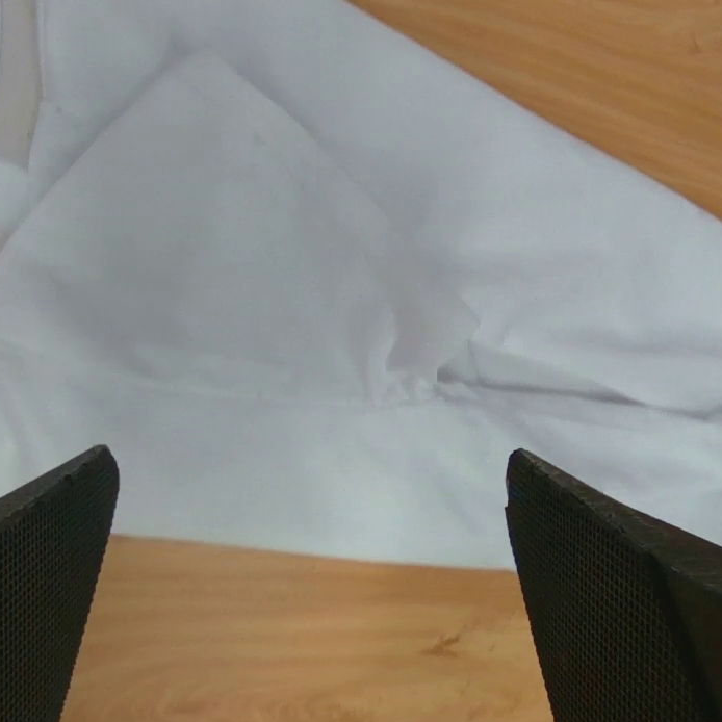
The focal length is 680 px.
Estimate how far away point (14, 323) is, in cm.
26.0
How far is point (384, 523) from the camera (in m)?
0.333
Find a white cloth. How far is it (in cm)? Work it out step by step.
Pixel: (283, 272)
Edges: (364, 559), (415, 43)
Apparent size = √((415 − 364)² + (559 − 43)²) = 519 px
Actual size ≈ 23.6 cm
Distance = focal length × actual size / apparent size = 680 × 23.6 / 519 = 30.9 cm
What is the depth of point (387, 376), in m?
0.318
